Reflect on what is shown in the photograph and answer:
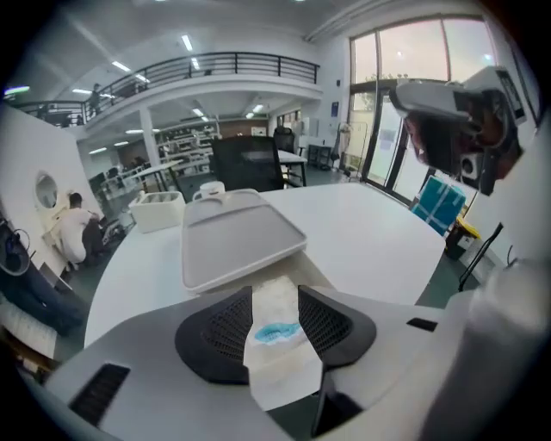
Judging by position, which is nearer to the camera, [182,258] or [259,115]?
[182,258]

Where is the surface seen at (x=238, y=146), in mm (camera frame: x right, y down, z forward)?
(-243, -516, 807)

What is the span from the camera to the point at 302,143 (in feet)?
13.476

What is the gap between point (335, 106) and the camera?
9.100ft

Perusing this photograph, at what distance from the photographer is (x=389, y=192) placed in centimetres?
241.1

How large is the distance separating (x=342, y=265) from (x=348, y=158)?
4.078m

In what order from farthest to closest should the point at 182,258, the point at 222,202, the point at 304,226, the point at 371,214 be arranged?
1. the point at 371,214
2. the point at 304,226
3. the point at 222,202
4. the point at 182,258

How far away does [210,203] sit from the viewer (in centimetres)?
29.8

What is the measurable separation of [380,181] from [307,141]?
265.9 cm

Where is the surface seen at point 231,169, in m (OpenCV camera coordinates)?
(-0.289, -0.352, 0.813)

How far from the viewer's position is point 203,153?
13.144 ft

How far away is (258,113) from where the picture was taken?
4.918 meters

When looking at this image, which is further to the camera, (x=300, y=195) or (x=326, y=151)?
(x=326, y=151)

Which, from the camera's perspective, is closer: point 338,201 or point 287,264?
point 287,264

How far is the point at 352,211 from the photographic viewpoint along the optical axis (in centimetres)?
42.4

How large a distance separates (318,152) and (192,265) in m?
4.479

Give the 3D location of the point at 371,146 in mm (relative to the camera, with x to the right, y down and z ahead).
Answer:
(2364, -1820, 2461)

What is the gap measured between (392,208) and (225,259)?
26.22 inches

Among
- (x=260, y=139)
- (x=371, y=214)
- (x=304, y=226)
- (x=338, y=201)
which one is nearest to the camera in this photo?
(x=304, y=226)

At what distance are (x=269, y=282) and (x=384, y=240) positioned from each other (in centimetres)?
32.6

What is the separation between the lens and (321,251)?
0.897 feet

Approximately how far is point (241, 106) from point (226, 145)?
18.335 ft

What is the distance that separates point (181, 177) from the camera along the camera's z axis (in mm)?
3903
